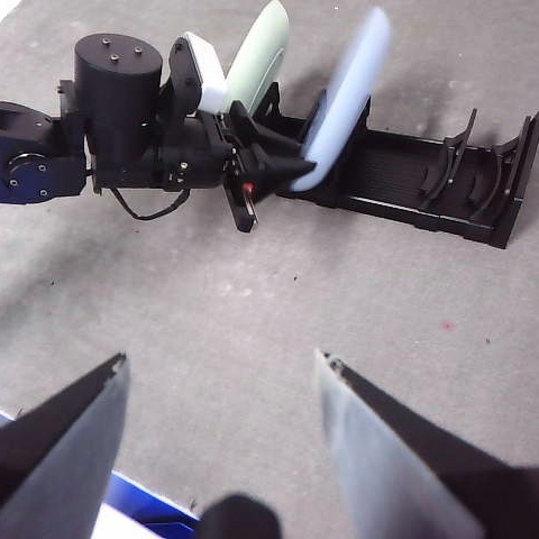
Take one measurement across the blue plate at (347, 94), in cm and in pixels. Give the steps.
Real span ~ 3.9 cm
Edge pixels: (323, 94), (361, 112)
Apparent span = sqrt((361 - 323)**2 + (112 - 94)**2) = 42 px
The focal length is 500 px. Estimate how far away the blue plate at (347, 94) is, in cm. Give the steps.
Depth = focal length * real span / apparent span = 500 * 3.9 / 42 = 46.4 cm
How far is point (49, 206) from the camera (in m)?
0.69
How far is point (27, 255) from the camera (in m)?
0.66
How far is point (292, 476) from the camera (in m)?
0.45
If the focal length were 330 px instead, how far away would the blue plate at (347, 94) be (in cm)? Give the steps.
Depth = focal length * real span / apparent span = 330 * 3.9 / 42 = 30.6 cm
